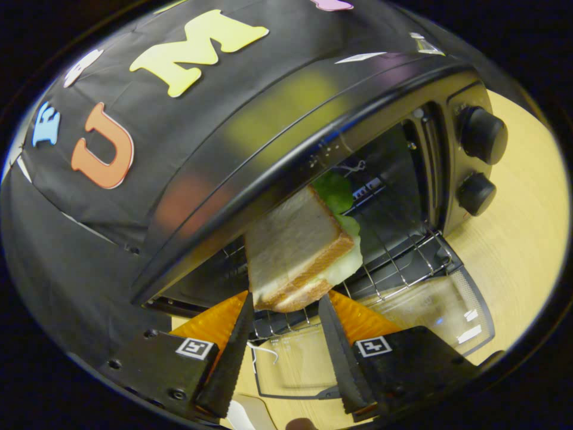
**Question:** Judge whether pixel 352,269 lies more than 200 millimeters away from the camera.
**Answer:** No

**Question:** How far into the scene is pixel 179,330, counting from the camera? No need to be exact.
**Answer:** It's about 75 millimeters away.

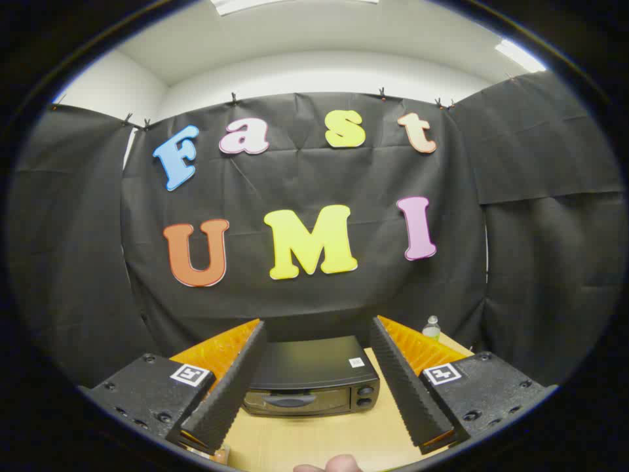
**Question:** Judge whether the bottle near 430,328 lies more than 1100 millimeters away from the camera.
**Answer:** No

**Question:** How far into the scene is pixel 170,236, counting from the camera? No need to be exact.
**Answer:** It's about 749 millimeters away.

